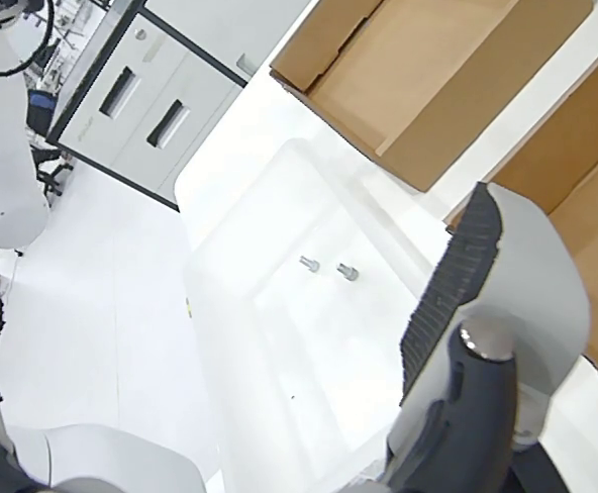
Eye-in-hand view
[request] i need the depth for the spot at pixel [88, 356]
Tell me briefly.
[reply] The spot at pixel [88, 356] sits about 2.542m away.
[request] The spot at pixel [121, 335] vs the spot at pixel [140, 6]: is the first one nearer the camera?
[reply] No
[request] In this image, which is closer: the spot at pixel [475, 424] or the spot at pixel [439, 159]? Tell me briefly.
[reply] The spot at pixel [475, 424], it seems.
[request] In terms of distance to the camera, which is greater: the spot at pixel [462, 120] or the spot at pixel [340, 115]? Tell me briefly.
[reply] The more distant is the spot at pixel [340, 115].
